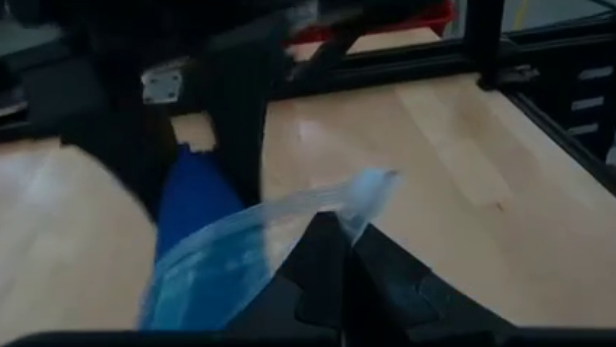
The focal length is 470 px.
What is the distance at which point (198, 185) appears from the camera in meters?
0.147

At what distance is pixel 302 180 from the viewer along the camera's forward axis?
456 millimetres

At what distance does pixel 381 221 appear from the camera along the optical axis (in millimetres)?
399

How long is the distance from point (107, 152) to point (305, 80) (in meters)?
0.466

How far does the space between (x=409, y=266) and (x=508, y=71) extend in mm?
578

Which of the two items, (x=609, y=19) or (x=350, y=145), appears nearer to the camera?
(x=350, y=145)

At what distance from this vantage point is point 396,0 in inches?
5.17

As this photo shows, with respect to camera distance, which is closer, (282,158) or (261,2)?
(261,2)

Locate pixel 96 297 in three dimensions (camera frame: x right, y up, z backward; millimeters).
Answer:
(-164, -96, -361)

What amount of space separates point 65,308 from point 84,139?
0.880 ft

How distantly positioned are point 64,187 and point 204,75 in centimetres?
41.6

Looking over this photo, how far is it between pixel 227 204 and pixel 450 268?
9.93 inches

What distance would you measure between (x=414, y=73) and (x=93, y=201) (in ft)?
1.344

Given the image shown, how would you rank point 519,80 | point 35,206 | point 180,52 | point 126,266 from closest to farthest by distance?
point 180,52
point 126,266
point 35,206
point 519,80

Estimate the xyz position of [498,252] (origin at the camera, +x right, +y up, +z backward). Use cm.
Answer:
(14.4, -6.0, -36.1)

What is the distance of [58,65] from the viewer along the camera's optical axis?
0.443ft

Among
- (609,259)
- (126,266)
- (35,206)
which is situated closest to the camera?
(609,259)

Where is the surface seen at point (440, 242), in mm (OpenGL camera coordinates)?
(104, -54, -374)

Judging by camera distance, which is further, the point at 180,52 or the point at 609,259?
the point at 609,259

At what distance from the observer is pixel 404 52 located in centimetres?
63.5

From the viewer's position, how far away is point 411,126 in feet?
1.693

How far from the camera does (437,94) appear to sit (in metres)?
0.569

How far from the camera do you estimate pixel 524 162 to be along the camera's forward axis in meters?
0.447
